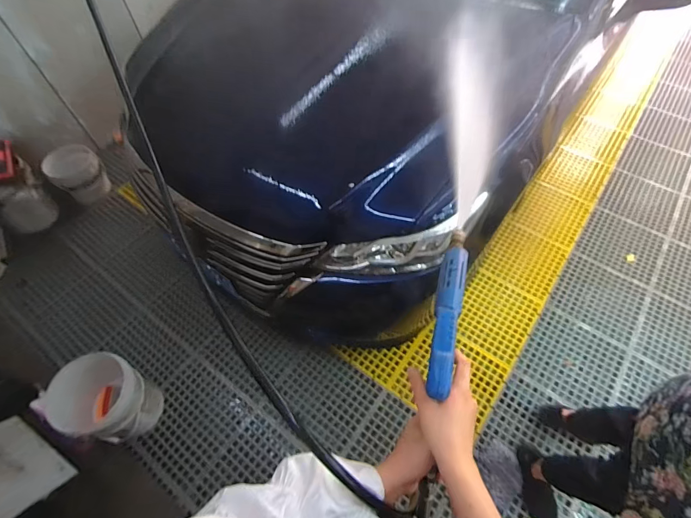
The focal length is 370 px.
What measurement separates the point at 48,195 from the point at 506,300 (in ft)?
7.33

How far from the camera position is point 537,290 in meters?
1.76

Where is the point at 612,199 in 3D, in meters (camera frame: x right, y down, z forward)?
(1.511, -0.334, 2.071)

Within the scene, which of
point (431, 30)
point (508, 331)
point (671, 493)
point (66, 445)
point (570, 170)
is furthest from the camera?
point (570, 170)

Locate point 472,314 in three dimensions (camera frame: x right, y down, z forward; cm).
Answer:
(58.6, 25.8, 169.4)

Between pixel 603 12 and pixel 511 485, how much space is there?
1737mm

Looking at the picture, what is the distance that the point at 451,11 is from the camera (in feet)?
4.51

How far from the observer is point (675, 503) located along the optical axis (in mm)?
580

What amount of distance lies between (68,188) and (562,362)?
2.43 m

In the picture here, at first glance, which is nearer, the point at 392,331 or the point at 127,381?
the point at 127,381

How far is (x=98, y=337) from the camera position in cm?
154.5

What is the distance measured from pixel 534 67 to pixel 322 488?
4.369 ft

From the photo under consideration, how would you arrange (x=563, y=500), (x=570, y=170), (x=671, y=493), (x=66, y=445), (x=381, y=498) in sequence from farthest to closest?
(x=570, y=170) → (x=563, y=500) → (x=66, y=445) → (x=671, y=493) → (x=381, y=498)

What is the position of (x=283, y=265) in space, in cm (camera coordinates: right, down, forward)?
(-18.9, 1.9, 111.8)

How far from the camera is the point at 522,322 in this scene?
5.441 feet

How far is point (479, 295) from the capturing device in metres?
1.75

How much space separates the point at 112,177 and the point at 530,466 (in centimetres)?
231.4

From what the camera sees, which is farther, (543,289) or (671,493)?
(543,289)

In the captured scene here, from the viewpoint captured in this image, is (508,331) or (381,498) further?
(508,331)

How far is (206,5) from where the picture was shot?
1.69 metres

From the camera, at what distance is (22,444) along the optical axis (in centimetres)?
100.8

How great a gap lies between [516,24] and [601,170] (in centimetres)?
151.9

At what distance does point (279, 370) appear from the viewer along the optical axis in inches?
60.10
